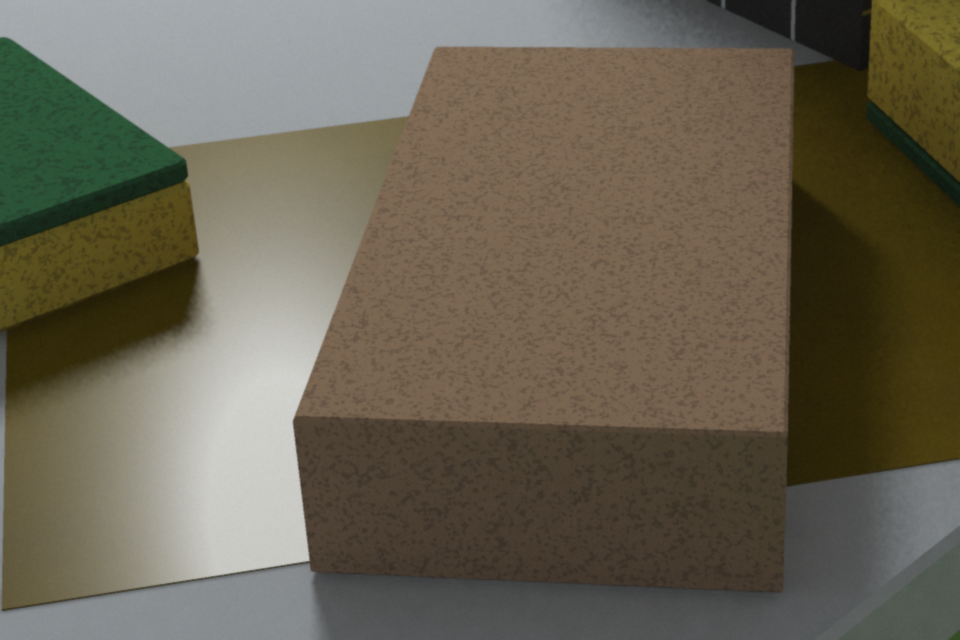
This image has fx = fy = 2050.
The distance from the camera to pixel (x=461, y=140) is 51 cm.
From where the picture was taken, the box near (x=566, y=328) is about 43 cm away.
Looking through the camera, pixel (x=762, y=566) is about 41 cm away.
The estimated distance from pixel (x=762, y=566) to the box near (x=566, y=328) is 6 cm.
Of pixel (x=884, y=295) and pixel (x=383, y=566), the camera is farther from pixel (x=884, y=295).
